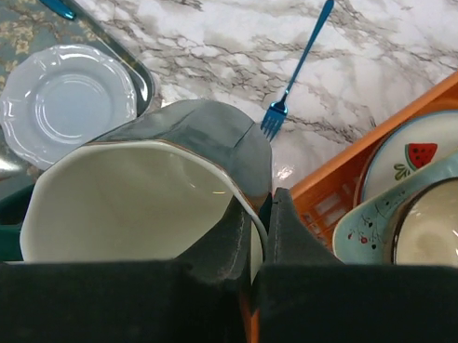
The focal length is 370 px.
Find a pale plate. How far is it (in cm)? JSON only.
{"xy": [70, 94], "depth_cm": 42.3}
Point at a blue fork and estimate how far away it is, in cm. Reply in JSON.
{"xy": [276, 112], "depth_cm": 45.8}
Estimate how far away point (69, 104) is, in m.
0.42
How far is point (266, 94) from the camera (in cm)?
46.2
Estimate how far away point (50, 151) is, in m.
0.41
